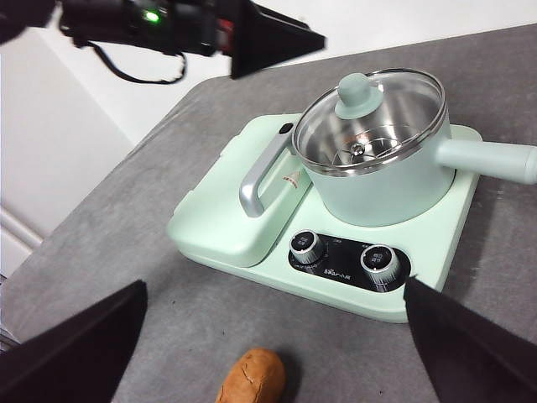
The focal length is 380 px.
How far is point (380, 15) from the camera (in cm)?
74.8
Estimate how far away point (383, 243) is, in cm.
38.7
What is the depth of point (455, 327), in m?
0.092
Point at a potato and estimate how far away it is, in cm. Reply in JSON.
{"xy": [256, 378], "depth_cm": 35.4}
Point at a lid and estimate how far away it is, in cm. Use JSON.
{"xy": [370, 122], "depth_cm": 38.9}
